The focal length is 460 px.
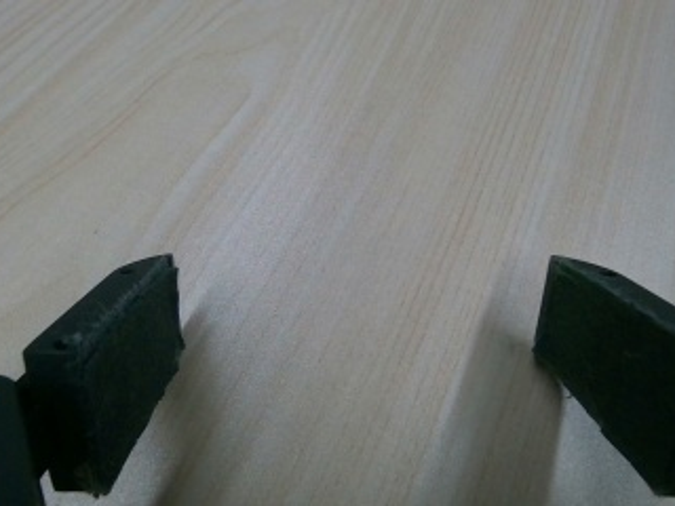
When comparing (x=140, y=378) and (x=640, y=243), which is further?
(x=640, y=243)

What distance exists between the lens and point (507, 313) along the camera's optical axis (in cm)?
10.8

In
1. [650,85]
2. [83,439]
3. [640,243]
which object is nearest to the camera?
[83,439]

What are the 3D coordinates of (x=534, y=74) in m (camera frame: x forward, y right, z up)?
(0.148, 0.063, 0.057)

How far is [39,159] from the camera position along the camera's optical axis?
12.4cm

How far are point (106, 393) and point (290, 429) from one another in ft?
0.136

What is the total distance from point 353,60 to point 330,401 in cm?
10.7

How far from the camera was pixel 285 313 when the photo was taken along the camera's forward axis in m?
0.106

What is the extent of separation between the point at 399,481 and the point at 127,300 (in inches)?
2.44

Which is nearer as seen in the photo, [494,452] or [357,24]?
[494,452]

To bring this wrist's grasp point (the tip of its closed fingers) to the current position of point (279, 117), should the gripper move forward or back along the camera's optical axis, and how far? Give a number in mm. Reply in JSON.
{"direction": "forward", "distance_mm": 21}

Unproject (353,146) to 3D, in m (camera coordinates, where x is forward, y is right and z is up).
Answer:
(0.130, 0.004, 0.030)

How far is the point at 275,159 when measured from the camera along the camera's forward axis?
0.127 metres

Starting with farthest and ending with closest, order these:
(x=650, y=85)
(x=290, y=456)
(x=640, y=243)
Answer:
1. (x=650, y=85)
2. (x=640, y=243)
3. (x=290, y=456)

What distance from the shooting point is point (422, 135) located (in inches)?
5.25

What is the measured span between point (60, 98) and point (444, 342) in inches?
5.19

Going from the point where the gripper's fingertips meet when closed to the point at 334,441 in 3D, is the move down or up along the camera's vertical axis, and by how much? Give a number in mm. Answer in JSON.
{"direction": "down", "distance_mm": 31}

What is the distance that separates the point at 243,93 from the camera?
0.139m

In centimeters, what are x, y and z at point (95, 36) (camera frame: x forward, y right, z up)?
(15.0, -8.1, 7.3)

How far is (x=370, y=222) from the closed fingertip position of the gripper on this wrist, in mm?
16

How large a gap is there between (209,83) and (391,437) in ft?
0.374

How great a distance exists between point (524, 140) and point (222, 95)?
90 millimetres

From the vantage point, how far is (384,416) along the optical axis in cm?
9.6

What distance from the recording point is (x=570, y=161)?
0.131 m

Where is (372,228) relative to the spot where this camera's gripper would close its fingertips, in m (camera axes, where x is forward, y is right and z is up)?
(0.004, 0.004, 0.014)

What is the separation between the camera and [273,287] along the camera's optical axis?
10.9 cm

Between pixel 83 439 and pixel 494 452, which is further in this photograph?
pixel 494 452
